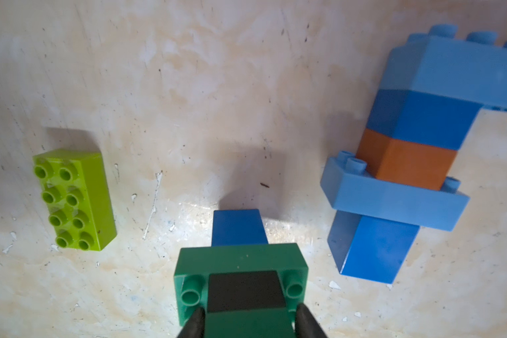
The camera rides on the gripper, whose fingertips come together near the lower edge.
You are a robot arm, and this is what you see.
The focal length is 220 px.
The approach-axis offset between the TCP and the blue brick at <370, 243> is 4 cm.
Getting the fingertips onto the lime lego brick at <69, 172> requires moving 11 cm left, 4 cm up and 6 cm forward.
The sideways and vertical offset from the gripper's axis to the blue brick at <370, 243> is 7 cm right and 1 cm up.
